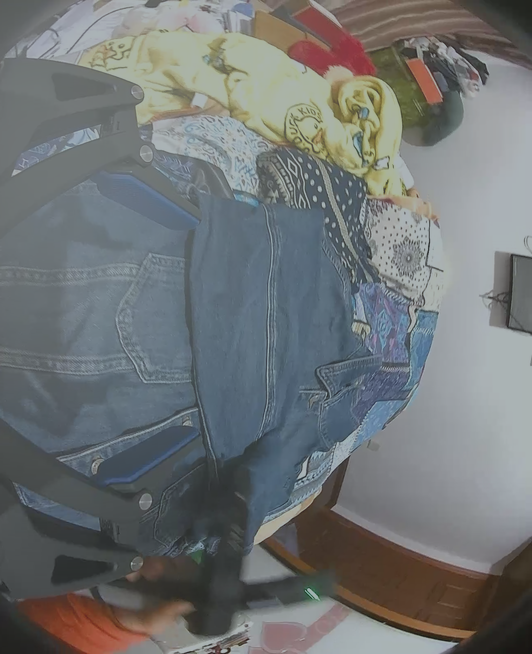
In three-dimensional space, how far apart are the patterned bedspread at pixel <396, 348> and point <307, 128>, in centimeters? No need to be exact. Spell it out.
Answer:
Fifty-two centimetres
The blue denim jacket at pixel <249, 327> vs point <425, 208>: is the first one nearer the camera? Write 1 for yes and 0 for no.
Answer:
1
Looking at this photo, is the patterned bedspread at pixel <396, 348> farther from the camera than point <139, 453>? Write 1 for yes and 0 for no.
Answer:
1
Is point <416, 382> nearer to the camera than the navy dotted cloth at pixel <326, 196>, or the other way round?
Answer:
The navy dotted cloth at pixel <326, 196>
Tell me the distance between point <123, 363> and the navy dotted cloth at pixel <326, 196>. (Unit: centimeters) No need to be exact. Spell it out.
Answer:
Thirty-five centimetres
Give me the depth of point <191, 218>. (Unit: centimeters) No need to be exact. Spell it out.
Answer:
Ten centimetres
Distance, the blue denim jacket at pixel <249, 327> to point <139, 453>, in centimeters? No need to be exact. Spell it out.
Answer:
Twenty centimetres
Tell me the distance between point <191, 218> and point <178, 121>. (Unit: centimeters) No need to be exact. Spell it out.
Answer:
Twenty-six centimetres
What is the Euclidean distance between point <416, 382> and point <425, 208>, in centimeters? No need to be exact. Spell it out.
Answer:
Fifty-four centimetres
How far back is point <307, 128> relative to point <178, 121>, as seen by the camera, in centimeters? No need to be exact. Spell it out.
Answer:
Seven centimetres
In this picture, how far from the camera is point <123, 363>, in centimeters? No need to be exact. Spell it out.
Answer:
Seventeen centimetres
